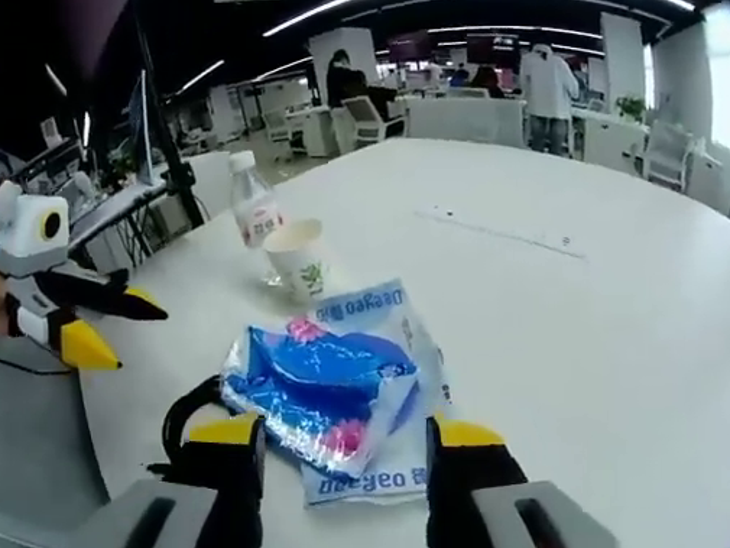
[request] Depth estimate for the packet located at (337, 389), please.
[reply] About 0.20 meters.
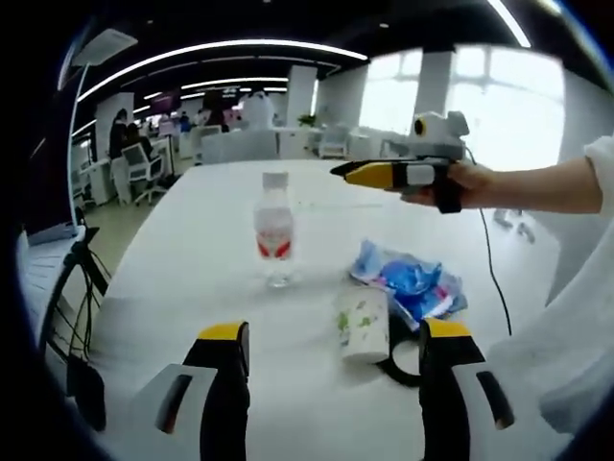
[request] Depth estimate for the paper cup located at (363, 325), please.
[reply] About 0.20 meters.
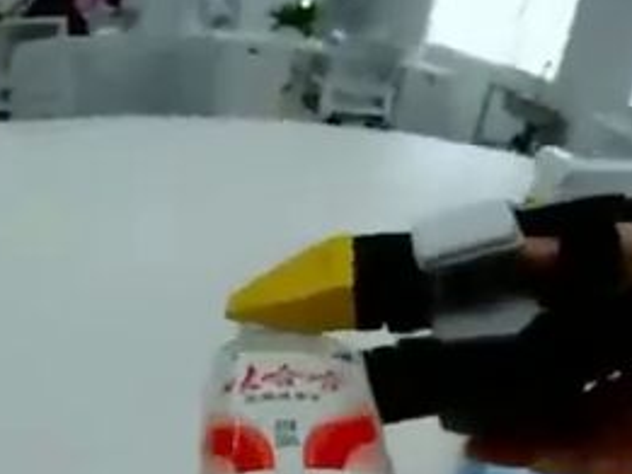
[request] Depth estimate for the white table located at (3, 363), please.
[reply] About 0.31 meters.
